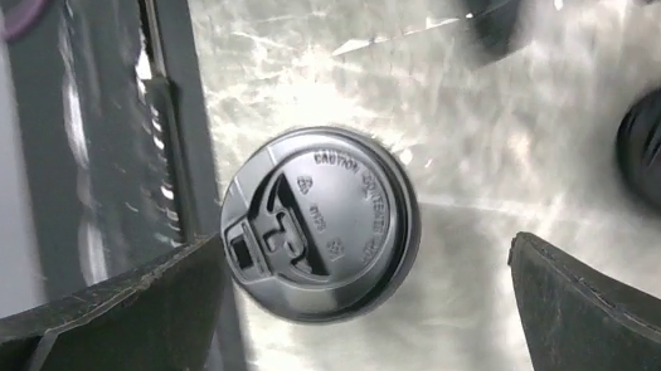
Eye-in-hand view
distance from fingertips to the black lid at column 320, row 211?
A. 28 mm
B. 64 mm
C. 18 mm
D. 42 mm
B

